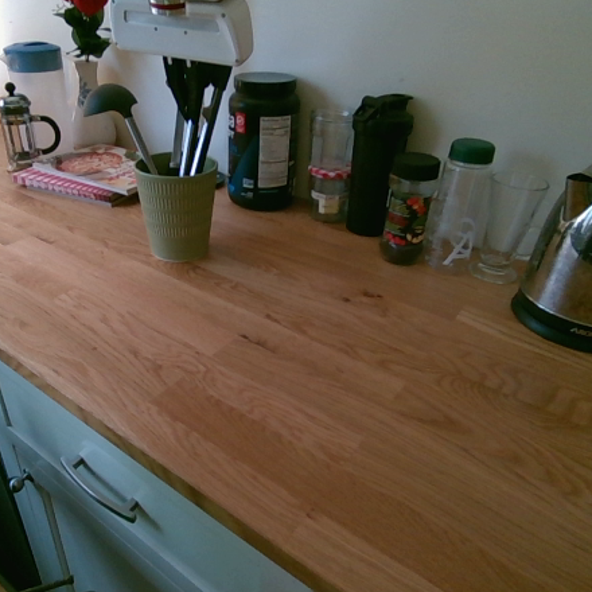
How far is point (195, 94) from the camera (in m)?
0.736
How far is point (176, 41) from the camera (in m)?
0.676
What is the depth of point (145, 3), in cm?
66.2
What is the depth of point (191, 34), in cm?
66.0
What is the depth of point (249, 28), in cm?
64.9
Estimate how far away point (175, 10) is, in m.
0.640
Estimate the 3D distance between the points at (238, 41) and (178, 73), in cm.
11.5
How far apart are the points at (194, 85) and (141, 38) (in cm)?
8.9
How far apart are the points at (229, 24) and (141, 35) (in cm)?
13.9
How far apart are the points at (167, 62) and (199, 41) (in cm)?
7.0
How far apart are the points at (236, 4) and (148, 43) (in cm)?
13.8
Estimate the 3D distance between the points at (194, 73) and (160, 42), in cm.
5.7
